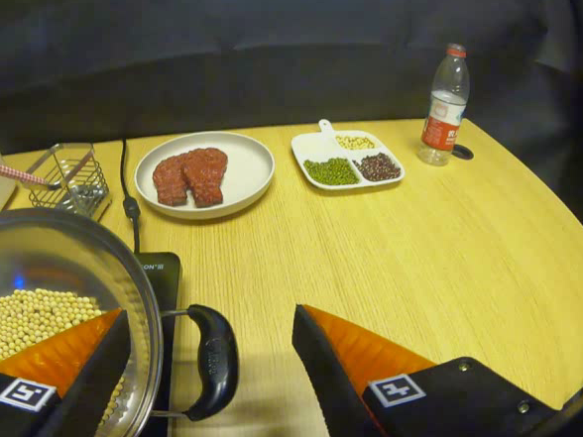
1. Depth-wise, the white plate seen at <250, 162> or the steel pot seen at <7, 267>: which comes first?
A: the white plate
B: the steel pot
B: the steel pot
2. How far is the surface at <346, 67> from where the picture was taken?
A: 537 millimetres
B: 880 millimetres
A: 537 millimetres
3. In the actual world, the steel pot seen at <7, 267> is how far from the white plate seen at <250, 162>?
A: 226 millimetres
B: 379 millimetres
B: 379 millimetres
4. How far does the surface at <194, 360> lie from the point of view of this shot?
A: 265 millimetres
B: 188 millimetres
A: 265 millimetres
5. Find the real distance, not the image one, between the surface at <194, 360> and the surface at <346, 67>.
A: 270 millimetres
B: 1219 millimetres
C: 573 millimetres
D: 2593 millimetres
C: 573 millimetres
6. Find the distance between the surface at <278, 412> and the camera.
A: 129 millimetres
B: 236 millimetres
B: 236 millimetres
7. The surface at <423, 2> is how far from the surface at <281, 68>?
A: 345 millimetres
B: 86 millimetres
C: 172 millimetres
D: 43 millimetres
A: 345 millimetres
